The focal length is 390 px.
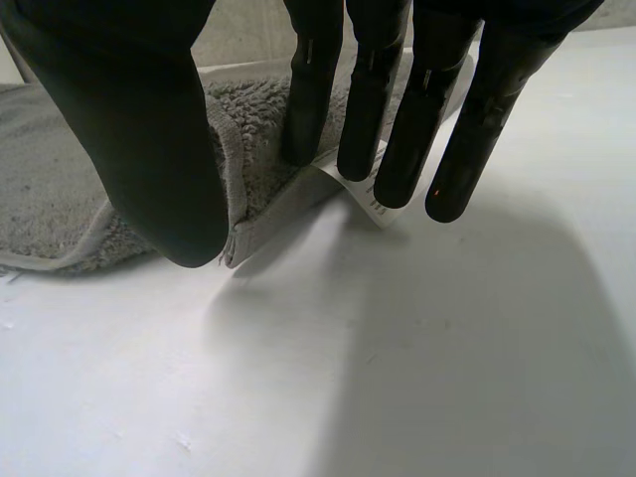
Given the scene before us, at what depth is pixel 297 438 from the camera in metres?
0.084

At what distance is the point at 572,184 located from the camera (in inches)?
6.53

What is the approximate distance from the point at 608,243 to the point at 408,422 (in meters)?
0.096

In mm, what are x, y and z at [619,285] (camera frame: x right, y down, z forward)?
(87, 14, 111)

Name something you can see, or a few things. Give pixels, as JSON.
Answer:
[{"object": "white label", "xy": [377, 211]}]

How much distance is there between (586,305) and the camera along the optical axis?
10.6cm

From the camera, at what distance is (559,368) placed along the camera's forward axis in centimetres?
9.1

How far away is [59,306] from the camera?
0.442 ft

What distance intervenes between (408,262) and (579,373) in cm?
5.7

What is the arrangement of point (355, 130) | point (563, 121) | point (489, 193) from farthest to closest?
point (563, 121)
point (489, 193)
point (355, 130)

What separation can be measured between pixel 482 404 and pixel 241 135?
3.84 inches

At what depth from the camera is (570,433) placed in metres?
0.078

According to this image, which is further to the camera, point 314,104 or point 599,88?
point 599,88

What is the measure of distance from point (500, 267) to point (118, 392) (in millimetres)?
116

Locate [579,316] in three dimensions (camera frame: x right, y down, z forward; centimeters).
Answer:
(7.1, 2.2, 10.3)

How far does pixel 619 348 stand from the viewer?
9.3 cm

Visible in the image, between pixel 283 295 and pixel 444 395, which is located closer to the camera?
pixel 444 395

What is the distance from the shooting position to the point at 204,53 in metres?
0.701
